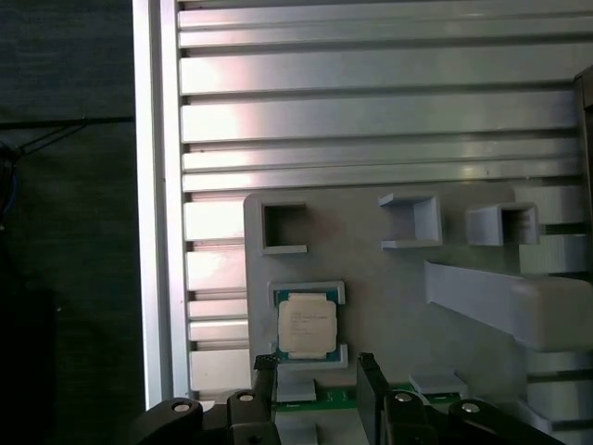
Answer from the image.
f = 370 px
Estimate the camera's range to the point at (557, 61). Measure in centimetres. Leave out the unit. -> 30.2
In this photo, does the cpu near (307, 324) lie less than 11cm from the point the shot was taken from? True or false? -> false
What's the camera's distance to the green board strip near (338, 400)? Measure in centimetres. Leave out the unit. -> 26.9
